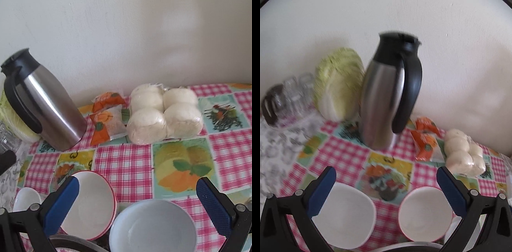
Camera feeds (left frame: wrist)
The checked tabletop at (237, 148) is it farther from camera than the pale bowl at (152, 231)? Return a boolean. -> true
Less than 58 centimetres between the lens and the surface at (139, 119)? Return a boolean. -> true
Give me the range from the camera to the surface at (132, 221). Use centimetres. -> Roughly 16.4 centimetres from the viewpoint.
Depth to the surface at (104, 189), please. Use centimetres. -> It's roughly 20.3 centimetres from the lens.
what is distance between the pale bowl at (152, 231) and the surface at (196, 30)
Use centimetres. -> ~46.0 centimetres
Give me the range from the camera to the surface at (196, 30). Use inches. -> Estimated at 11.2 inches.
